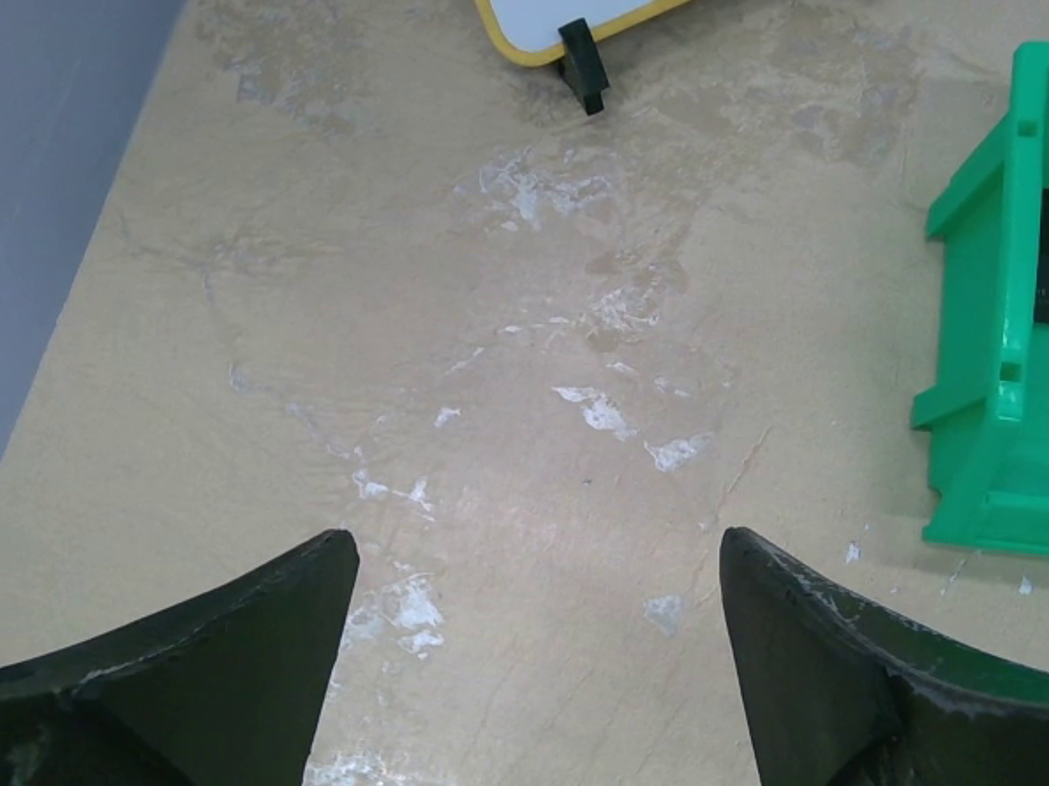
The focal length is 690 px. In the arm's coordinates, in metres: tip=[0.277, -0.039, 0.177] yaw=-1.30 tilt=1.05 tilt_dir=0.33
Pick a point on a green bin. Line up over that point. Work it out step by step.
Green bin: pixel (1044, 397)
Going straight down, the gripper lands at: (590, 562)
Error right in the picture ≈ 0.200 m
Error up in the picture ≈ 0.069 m
Picture right, in the arm's axes = (cos(yaw), sin(yaw)) = (cos(-1.30), sin(-1.30)) = (0.267, -0.964)
Picture up, in the arm's axes = (-sin(yaw), cos(yaw)) = (0.964, 0.267)
Move = error right * picture right + error up * picture up = 0.200 * (0.267, -0.964) + 0.069 * (0.964, 0.267) = (0.120, -0.174) m
New position = tip + move = (0.277, -0.039) + (0.120, -0.174) = (0.397, -0.213) m
Length of the move = sqrt(0.120^2 + (-0.174)^2) = 0.211 m
Lined up before the move (within 0.02 m)? 0.211 >= 0.02, so no
